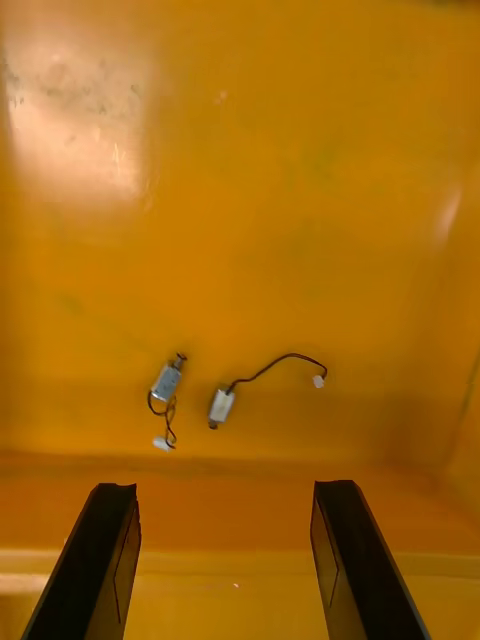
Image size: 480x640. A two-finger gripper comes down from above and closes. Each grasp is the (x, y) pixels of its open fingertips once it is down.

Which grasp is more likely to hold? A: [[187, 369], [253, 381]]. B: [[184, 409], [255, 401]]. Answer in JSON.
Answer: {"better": "B", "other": "slips"}

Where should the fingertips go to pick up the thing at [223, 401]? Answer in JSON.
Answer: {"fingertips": [[193, 399], [245, 409]]}

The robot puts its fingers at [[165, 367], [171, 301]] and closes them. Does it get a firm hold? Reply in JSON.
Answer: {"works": false, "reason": "finger_hits_object"}

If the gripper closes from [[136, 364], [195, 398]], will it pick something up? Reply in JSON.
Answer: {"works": true}

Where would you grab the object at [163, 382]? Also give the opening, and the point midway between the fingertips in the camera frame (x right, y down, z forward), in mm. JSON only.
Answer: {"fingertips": [[142, 366], [192, 391]], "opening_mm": 34, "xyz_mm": [-37, 41, 234]}

